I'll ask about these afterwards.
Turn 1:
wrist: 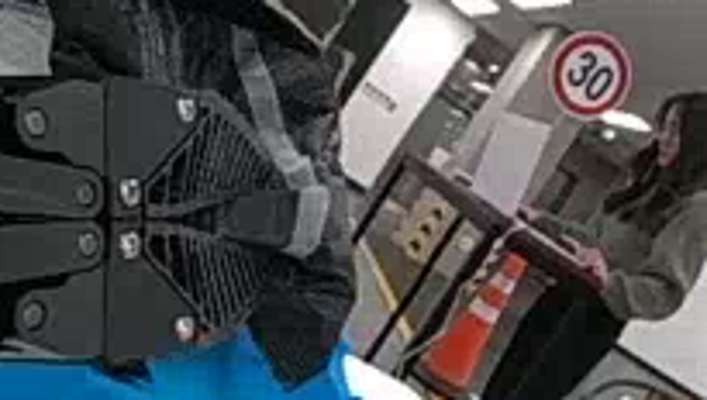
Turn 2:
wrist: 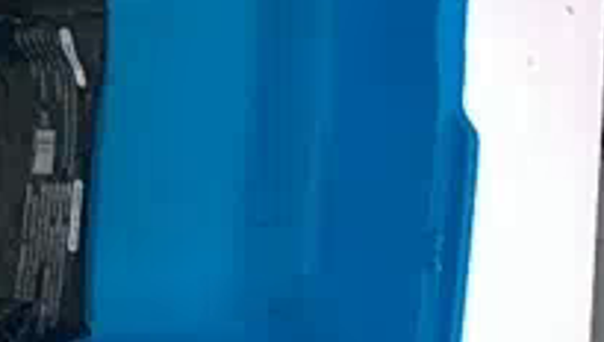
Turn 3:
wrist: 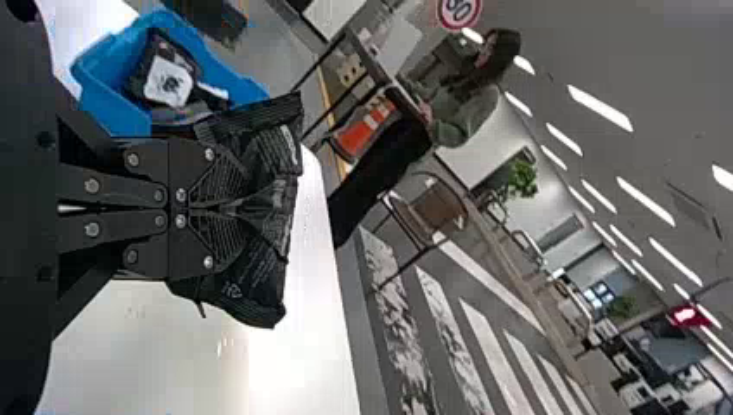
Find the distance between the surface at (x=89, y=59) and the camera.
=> 0.35 metres
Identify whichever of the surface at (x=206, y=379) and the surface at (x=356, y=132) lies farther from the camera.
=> The surface at (x=356, y=132)
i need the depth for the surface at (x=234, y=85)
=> 0.64 metres
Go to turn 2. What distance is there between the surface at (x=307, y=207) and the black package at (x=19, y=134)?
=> 0.14 metres
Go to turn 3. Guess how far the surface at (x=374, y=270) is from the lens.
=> 2.53 metres
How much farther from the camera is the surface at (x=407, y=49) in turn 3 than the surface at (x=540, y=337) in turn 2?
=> 1.35 metres
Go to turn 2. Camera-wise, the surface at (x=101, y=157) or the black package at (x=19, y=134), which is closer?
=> The black package at (x=19, y=134)
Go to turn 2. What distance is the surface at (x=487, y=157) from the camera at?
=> 0.36 metres
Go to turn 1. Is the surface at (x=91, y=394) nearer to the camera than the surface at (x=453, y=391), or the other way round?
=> The surface at (x=91, y=394)
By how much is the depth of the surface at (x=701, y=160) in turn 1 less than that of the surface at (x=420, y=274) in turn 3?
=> 1.20 metres
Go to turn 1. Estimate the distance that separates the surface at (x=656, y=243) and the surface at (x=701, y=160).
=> 0.31 metres
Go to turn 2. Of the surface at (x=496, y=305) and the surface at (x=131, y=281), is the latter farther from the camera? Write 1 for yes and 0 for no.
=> 0
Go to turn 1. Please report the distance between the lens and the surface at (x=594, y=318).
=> 1.89 metres
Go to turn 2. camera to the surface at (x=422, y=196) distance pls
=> 0.25 metres
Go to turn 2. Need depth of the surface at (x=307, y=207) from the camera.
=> 0.30 metres
